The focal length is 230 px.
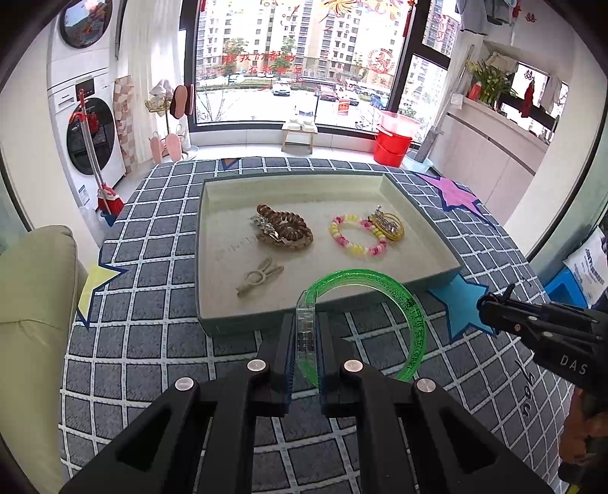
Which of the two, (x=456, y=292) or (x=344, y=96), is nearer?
(x=456, y=292)

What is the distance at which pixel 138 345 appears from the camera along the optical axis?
0.160m

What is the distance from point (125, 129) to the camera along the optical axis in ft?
3.606

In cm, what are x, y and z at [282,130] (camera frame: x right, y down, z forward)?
(-18.4, -100.5, 161.4)

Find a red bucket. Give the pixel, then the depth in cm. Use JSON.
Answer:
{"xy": [391, 146], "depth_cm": 166.0}

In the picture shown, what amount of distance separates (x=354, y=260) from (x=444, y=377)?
0.160 metres

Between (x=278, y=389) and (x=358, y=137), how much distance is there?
7.107 feet

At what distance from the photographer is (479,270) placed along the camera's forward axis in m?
0.288

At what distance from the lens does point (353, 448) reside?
132 mm

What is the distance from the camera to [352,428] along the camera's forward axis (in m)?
0.144

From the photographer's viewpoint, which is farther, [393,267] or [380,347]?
[393,267]

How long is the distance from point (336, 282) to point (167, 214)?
0.261 m

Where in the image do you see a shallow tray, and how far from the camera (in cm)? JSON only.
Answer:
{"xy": [212, 212], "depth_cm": 28.5}

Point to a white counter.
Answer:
[494,144]

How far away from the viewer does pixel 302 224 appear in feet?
0.871

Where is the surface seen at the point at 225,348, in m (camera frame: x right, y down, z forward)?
(-0.067, 0.074, 0.177)

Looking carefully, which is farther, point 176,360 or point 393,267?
point 393,267

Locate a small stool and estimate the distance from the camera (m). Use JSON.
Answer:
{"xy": [300, 135], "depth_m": 1.680}

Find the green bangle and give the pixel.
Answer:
(399, 304)

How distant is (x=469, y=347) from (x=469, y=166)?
1875mm

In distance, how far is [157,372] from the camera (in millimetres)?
149

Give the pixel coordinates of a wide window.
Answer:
(304, 57)

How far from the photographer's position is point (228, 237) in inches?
10.17
